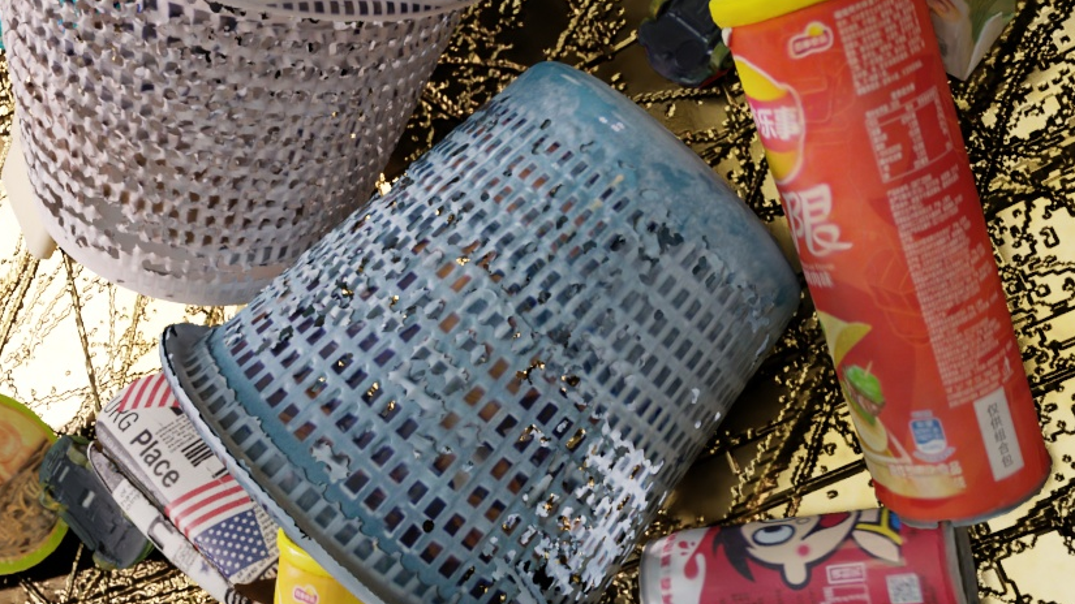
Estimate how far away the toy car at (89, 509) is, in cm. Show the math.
Edges: (53, 443), (131, 566)
Real size ≈ 8.5 cm
Apparent size = √((131 − 53)² + (566 − 443)²) = 146 px
Focal length ≈ 1200 px
Depth = focal length × real size / apparent size = 1200 × 8.5 / 146 = 69.9 cm
